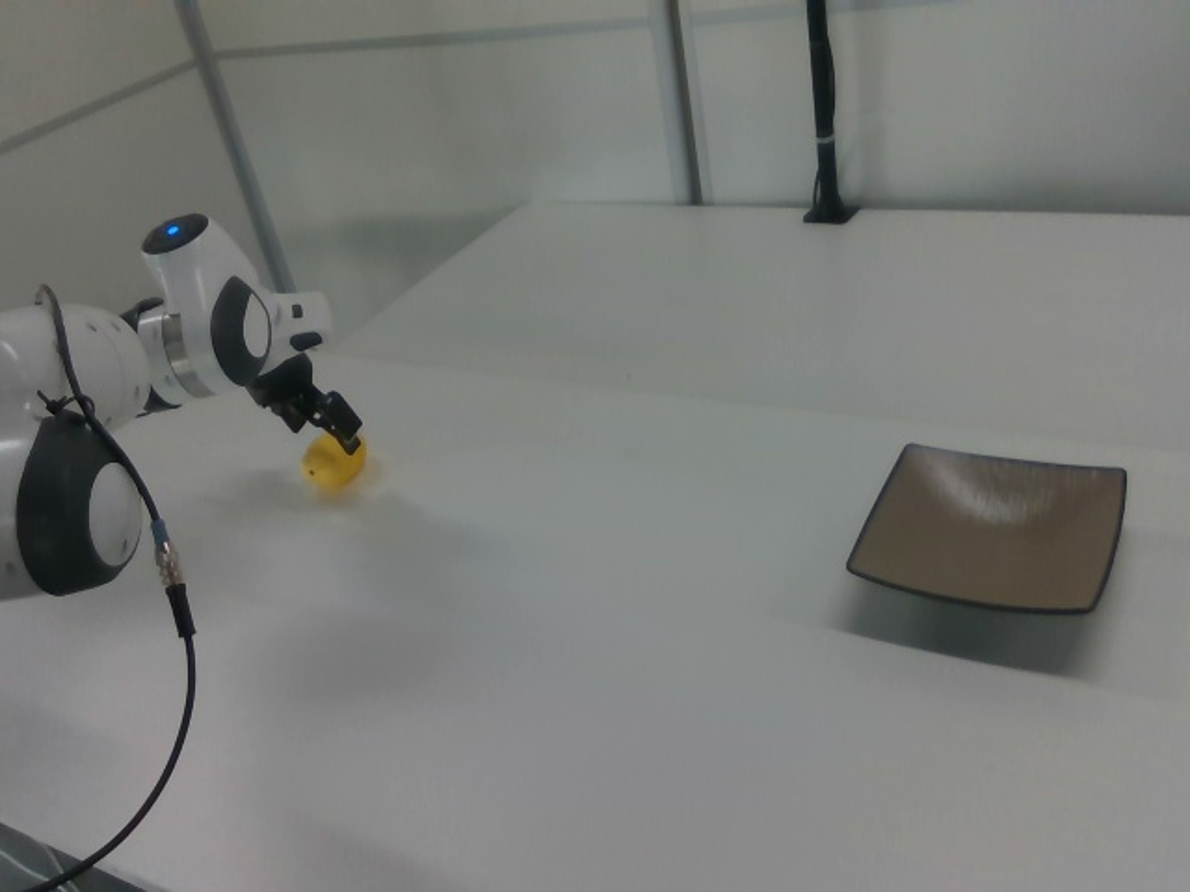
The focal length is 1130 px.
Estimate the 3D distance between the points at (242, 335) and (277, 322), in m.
0.121
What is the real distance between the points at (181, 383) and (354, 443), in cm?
28.8
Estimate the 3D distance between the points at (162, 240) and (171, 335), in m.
0.103
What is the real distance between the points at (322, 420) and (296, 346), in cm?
12.1
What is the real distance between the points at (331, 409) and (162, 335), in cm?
24.0
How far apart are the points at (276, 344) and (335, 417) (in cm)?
11.8
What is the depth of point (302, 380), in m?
1.267
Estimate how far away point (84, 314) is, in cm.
85.6
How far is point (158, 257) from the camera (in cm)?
109.3
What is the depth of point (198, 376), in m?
1.082
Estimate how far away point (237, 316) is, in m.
1.090
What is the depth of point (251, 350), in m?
1.103
